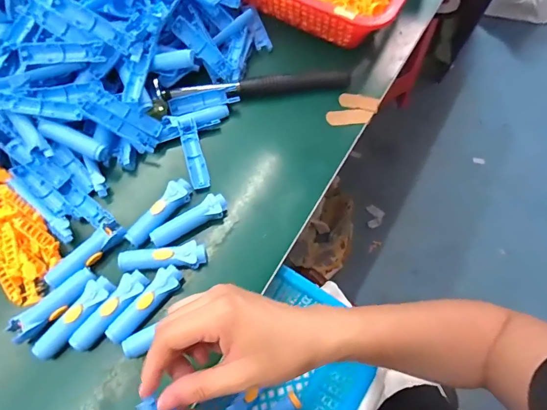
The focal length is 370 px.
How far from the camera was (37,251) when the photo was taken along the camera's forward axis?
347mm

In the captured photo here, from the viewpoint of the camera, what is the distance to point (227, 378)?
0.233m

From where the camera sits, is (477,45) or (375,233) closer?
(375,233)

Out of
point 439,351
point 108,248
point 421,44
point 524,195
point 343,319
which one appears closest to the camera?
point 343,319

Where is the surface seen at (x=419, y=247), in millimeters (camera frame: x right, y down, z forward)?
(518, 152, 1326)

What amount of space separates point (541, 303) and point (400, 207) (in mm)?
1191

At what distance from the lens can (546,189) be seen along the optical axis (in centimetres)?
166.0

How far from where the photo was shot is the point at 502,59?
1569 millimetres

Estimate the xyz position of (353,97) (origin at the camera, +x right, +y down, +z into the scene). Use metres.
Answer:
(0.097, -0.130, 0.453)

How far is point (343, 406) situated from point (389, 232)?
0.960 metres

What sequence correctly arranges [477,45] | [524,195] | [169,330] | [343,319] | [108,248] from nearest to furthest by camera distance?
[169,330], [343,319], [108,248], [477,45], [524,195]

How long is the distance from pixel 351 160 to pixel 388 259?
347 mm

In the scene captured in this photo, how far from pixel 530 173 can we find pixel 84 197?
1.849 m

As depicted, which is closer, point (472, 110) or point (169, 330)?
point (169, 330)

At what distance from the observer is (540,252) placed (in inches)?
71.12

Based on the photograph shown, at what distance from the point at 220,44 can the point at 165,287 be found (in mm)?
295

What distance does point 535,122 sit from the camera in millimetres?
1581

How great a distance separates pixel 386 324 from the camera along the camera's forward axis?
0.296 meters

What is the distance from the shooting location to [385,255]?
4.005 ft

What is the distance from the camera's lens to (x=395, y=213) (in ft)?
4.278

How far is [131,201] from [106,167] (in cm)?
4.4

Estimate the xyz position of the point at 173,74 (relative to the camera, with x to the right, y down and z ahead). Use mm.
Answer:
(-109, -143, 409)

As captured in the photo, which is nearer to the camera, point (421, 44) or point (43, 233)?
point (43, 233)
